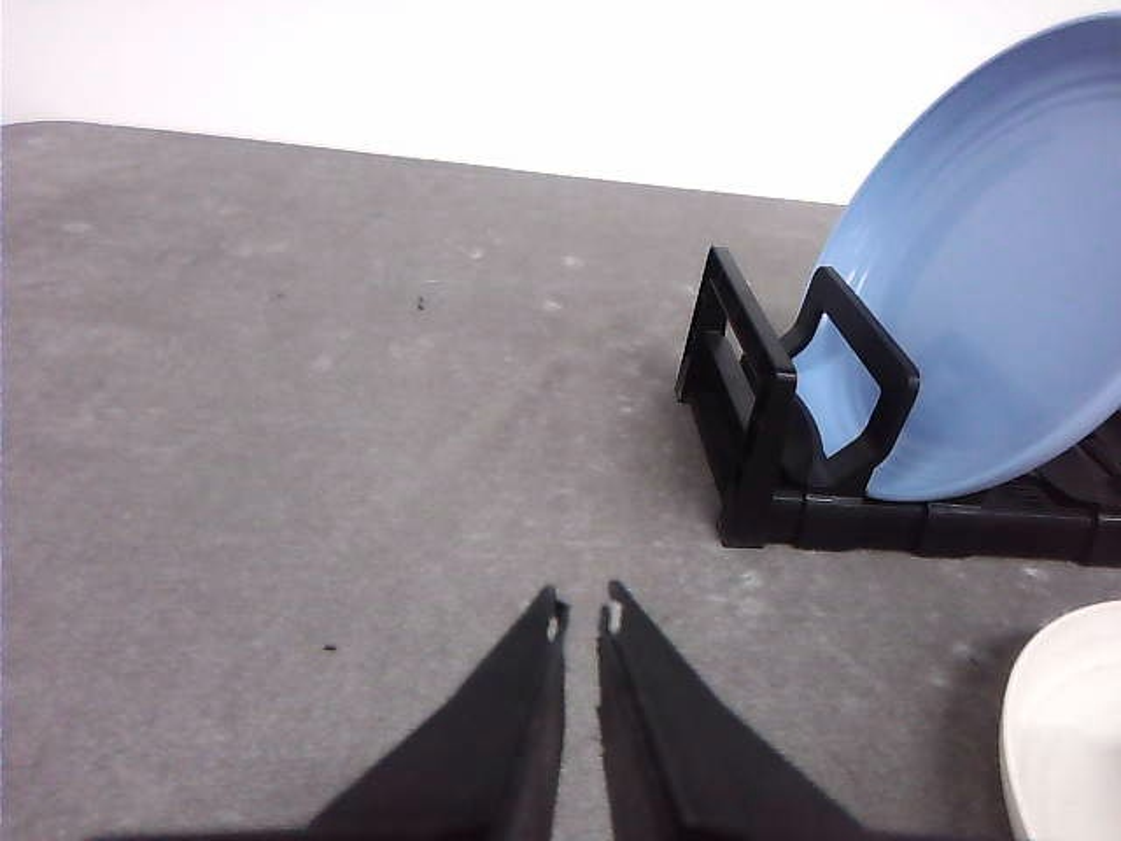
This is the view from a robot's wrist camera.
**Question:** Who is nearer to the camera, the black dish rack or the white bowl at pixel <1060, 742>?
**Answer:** the white bowl

